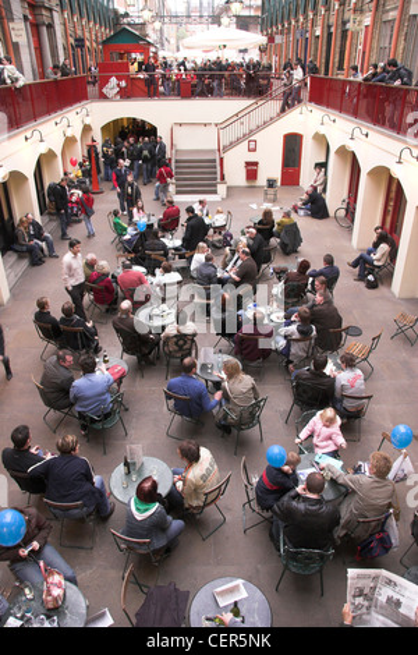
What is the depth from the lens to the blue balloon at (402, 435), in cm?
524.6
